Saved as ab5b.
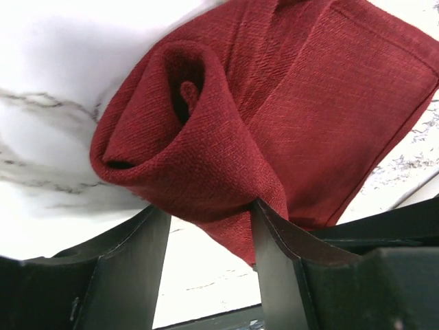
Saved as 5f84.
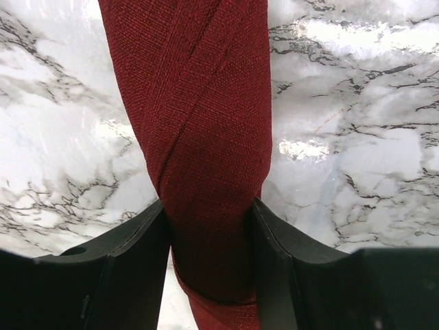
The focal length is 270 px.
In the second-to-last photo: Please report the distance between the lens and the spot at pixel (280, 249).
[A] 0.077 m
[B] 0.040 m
A
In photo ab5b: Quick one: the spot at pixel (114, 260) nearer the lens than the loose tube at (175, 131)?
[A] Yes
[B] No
A
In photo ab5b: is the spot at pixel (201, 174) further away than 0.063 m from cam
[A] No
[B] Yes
B
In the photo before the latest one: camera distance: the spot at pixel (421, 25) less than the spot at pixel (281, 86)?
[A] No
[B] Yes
A
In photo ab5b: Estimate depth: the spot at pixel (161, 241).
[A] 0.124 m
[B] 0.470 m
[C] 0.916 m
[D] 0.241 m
A
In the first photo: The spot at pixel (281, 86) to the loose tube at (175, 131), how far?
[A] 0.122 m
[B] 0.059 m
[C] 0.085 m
B
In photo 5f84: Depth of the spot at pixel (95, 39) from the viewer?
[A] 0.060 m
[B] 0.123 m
B
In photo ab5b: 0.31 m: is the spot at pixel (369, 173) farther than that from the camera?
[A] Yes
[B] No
B
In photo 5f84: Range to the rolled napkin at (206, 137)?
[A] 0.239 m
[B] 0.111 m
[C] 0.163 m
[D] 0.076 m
B
